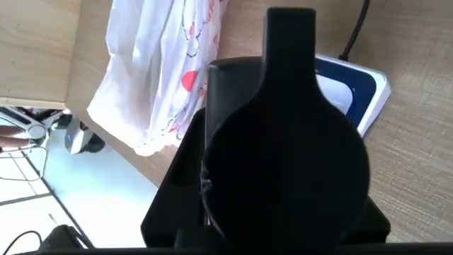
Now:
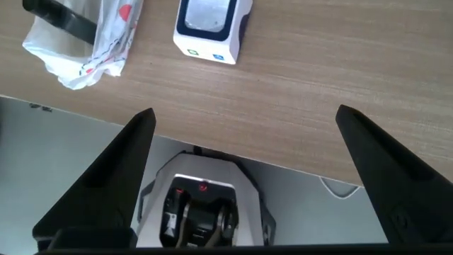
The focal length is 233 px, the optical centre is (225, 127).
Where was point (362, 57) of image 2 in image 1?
out of view
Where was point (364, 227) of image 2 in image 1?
out of view
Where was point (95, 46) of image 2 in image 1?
[152, 123]
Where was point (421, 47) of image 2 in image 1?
out of view
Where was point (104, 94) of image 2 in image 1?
[165, 162]
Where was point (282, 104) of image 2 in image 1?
out of view
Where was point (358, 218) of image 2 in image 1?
out of view
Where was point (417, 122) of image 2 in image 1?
out of view
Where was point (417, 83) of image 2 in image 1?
out of view
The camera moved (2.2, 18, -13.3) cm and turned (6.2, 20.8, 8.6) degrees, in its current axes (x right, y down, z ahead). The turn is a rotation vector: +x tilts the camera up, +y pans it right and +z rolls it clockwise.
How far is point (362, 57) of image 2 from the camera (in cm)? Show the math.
In image 1: out of view, so can't triangulate
Estimated depth ~ 33.8 cm
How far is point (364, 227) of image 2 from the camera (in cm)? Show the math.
In image 1: out of view, so can't triangulate
Estimated depth ~ 98.3 cm
